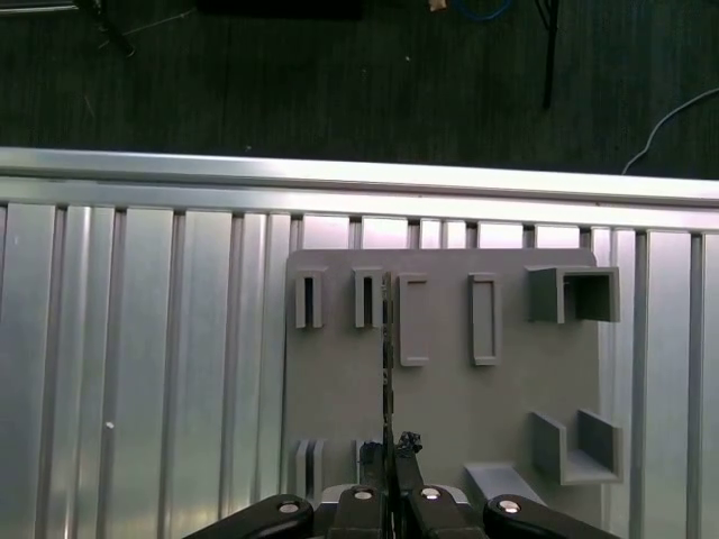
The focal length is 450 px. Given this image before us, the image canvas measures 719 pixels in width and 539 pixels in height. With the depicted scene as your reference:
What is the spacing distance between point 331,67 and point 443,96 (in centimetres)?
29.2

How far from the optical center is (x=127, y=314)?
0.966ft

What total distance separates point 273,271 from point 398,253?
8.4cm

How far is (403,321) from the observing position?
11.06 inches

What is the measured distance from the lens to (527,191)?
30.4 cm

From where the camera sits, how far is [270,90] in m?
1.118

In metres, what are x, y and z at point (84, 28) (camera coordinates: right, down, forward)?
(-0.690, -0.624, 1.111)

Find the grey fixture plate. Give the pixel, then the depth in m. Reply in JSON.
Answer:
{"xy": [449, 417], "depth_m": 0.292}

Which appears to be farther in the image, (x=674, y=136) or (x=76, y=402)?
(x=674, y=136)

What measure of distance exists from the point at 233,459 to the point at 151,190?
0.188 m

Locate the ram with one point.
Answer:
[388, 359]

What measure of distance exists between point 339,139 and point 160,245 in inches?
34.87

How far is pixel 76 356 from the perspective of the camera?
293 mm

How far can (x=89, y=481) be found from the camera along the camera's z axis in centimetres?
29.1

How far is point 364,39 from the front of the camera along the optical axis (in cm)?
113.6

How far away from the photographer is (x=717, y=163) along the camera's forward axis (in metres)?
1.163

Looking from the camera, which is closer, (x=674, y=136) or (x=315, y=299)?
(x=315, y=299)

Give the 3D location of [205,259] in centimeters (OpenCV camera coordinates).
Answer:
(-10.2, -1.0, 29.7)

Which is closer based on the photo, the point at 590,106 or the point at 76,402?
the point at 76,402
